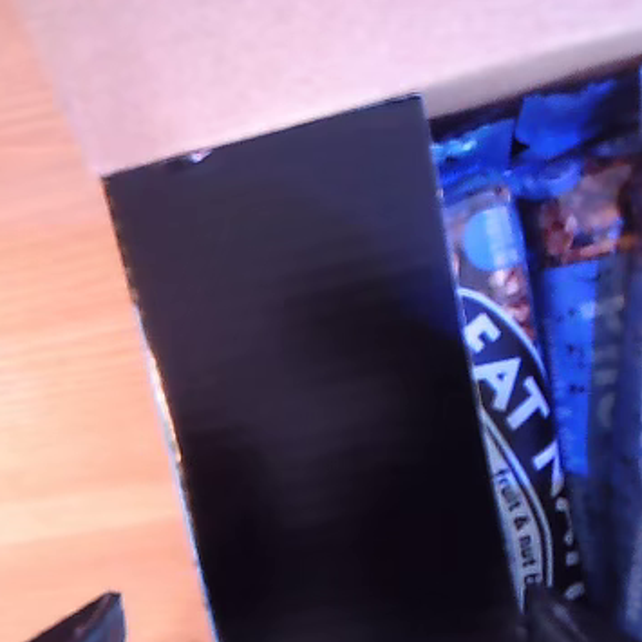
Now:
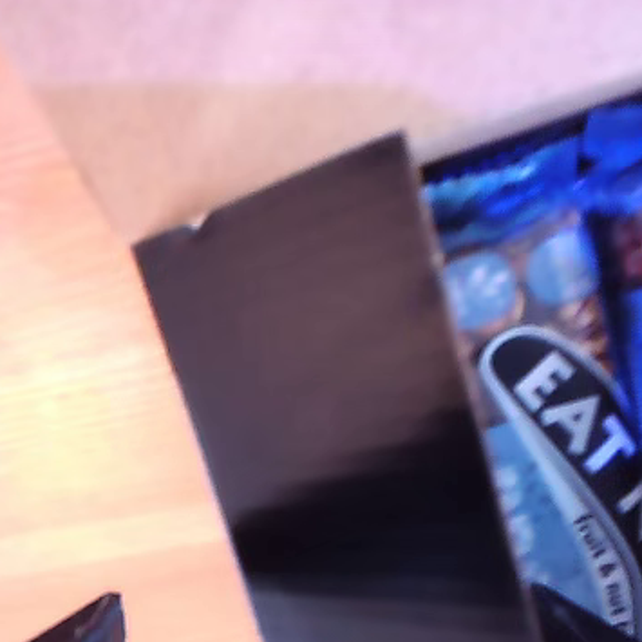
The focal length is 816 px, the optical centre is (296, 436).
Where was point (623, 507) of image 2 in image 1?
[536, 464]
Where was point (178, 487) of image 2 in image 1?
[105, 468]
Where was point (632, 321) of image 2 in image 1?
[551, 296]
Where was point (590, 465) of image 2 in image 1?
[510, 422]
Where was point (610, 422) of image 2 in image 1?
[529, 383]
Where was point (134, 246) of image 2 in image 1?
[107, 178]
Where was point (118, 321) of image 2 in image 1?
[58, 298]
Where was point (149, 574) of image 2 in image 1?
[70, 557]
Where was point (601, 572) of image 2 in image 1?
[515, 524]
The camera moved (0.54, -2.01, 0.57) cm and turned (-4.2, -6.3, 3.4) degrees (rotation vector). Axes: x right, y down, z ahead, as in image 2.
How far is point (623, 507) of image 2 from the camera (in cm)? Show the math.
In image 1: (536, 464)
Lens distortion: small
Without the rotation = (536, 464) rotated by (4.2, 6.3, -3.4) degrees = (637, 386)
Disparity in y = 386 - 507 = -121 px
Pixels from centre = 386 - 436 = -50 px
Depth = (focal length × move down - pixels from centre × move ahead) / disparity = (816 × (-2.01) - (-50) × 0.57) / (-121) = (-1640.16 - (-28.5)) / (-121) = -1611.66 / (-121) = 13.3 cm
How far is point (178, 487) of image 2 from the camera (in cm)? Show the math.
In image 1: (105, 468)
Lens distortion: small
Without the rotation = (105, 468) rotated by (4.2, 6.3, -3.4) degrees = (198, 417)
Disparity in y = 417 - 487 = -70 px
Pixels from centre = 417 - 436 = -19 px
Depth = (focal length × move down - pixels from centre × move ahead) / disparity = (816 × (-2.01) - (-19) × 0.57) / (-70) = (-1640.16 - (-10.83)) / (-70) = -1629.33 / (-70) = 23.3 cm
